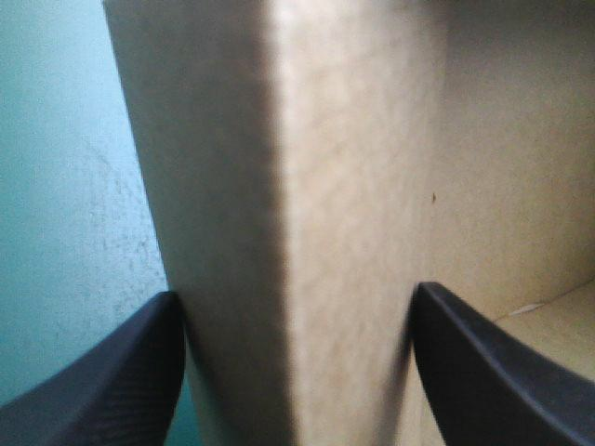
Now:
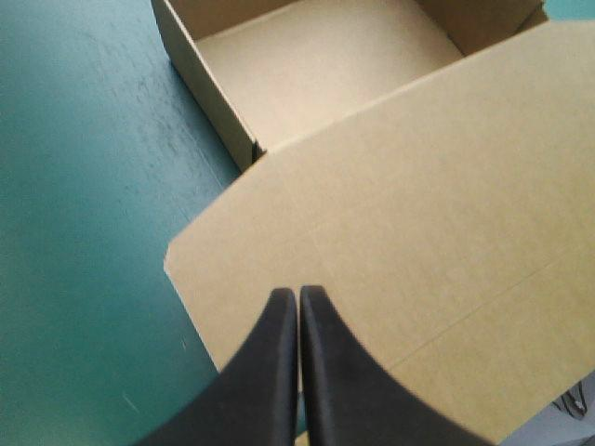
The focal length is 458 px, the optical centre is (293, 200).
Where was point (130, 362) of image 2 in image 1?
out of view
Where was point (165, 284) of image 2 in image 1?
out of view
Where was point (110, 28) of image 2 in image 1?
[130, 164]
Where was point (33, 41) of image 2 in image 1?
[32, 148]
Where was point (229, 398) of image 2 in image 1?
on the gripper
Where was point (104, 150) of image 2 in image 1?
[63, 326]
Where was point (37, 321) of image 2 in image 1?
out of view
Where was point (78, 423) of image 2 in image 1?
out of view
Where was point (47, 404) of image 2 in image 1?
out of view
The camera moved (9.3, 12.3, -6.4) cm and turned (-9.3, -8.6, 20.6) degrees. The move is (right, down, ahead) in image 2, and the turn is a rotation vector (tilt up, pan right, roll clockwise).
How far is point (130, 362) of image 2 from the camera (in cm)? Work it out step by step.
Same point in image 1: out of view, so can't triangulate
Depth by eye ~ 35.5 cm
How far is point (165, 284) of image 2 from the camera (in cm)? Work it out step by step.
Same point in image 1: out of view, so can't triangulate
Depth by eye ~ 38.0 cm
